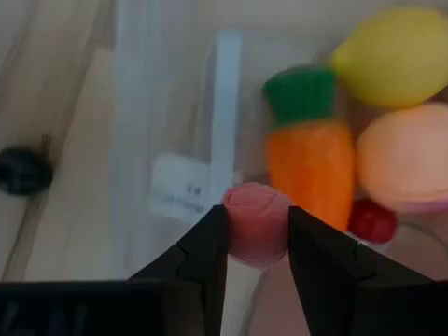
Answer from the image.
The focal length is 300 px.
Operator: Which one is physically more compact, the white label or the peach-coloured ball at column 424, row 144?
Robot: white label
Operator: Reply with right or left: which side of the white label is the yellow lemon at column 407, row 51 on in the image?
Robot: right
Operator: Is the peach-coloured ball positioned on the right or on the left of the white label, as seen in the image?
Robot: right
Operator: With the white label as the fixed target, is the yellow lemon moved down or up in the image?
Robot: down
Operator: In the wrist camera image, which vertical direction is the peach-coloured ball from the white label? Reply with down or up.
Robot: up
